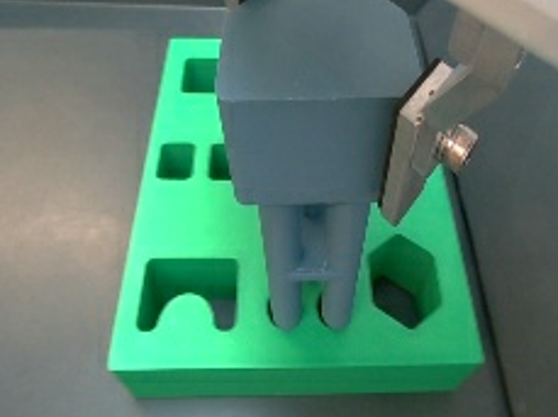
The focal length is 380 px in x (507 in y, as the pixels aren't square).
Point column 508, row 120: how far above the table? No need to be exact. About 51 mm
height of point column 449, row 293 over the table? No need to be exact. About 49 mm
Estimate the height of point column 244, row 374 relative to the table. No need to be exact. About 41 mm
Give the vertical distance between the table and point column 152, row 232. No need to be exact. About 50 mm
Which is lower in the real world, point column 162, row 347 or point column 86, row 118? Point column 86, row 118
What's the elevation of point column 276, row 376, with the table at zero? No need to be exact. About 36 mm
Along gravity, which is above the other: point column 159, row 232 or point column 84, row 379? Point column 159, row 232
